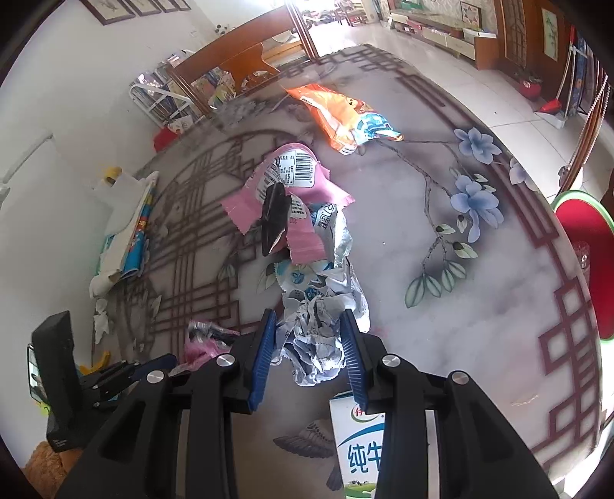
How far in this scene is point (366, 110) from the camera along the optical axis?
0.734ft

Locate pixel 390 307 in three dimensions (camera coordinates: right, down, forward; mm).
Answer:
(68, 40, 182)

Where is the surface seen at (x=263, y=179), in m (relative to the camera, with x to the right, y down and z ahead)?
(-0.039, -0.070, 0.198)

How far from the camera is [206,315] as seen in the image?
256 millimetres

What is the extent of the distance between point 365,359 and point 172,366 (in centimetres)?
23.5

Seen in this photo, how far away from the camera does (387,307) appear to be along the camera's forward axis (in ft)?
0.603

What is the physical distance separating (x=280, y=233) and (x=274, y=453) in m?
0.202

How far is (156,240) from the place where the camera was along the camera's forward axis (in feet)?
1.231

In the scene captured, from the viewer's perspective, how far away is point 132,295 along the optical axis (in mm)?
351

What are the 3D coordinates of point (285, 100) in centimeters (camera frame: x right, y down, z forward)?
(-4.4, -31.9, 39.7)

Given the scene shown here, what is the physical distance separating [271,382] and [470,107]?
430 mm

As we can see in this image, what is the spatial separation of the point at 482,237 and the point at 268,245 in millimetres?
194

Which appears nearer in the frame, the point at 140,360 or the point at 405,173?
the point at 405,173

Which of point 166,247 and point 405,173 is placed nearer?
point 405,173

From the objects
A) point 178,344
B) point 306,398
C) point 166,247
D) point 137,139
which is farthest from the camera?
point 137,139

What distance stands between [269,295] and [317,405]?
4.54 inches

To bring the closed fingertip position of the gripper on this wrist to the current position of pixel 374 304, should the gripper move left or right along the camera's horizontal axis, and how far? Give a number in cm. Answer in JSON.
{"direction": "right", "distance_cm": 5.5}

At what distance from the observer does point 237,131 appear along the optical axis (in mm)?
413

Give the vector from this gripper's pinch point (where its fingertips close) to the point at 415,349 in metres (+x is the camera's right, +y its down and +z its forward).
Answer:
(0.083, 0.034, 0.031)

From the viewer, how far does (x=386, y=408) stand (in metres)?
0.064

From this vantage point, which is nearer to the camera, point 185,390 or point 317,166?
point 185,390

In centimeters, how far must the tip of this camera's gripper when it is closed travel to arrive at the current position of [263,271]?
12.9

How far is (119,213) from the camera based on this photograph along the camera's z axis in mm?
463

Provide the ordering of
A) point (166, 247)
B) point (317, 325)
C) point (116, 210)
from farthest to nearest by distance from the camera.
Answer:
point (116, 210), point (166, 247), point (317, 325)

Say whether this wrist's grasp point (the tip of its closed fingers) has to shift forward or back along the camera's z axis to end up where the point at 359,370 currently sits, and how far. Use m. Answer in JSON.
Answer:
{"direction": "back", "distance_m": 0.052}

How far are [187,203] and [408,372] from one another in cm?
41.7

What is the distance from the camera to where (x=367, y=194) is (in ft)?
0.765
